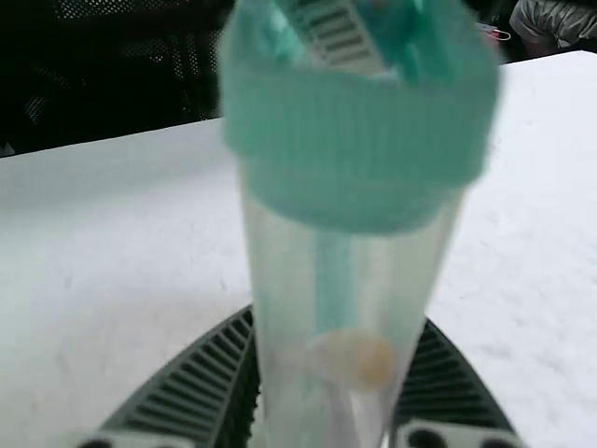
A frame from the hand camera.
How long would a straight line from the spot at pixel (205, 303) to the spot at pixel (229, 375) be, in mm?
180 mm
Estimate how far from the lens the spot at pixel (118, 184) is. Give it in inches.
14.8 in
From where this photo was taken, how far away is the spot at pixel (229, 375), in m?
0.098 m
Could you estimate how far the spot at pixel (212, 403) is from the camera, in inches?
3.5 in
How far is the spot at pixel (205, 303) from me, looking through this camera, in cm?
27.2 cm
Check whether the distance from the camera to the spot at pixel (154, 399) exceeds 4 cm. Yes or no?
Yes
